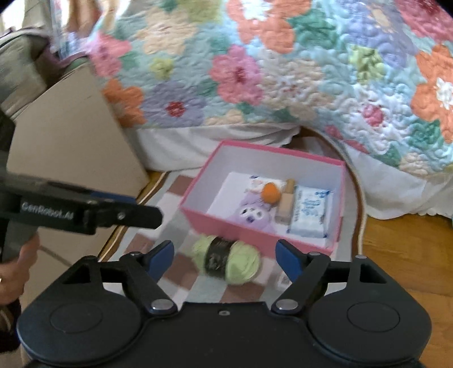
Question: Tell me whether the yarn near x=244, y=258 needs to go down or up in the image to reach the pink cardboard box near x=213, y=197.
Answer: up

Question: The yarn is where the pink cardboard box near x=213, y=197 needs to go. Does it have to move closer to the camera or farther from the camera?
Answer: closer

Question: In the camera's frame, what displacement brings the yarn near x=244, y=258 to where the orange sponge egg near x=271, y=194 is? Give left/right, up/down and forward/back.
Answer: 2.6 inches to the right, 4.1 inches up, 4.0 inches forward

Question: Is the orange sponge egg narrow enough to fit between gripper fingers opened all the way to 2.3 inches?
Answer: yes

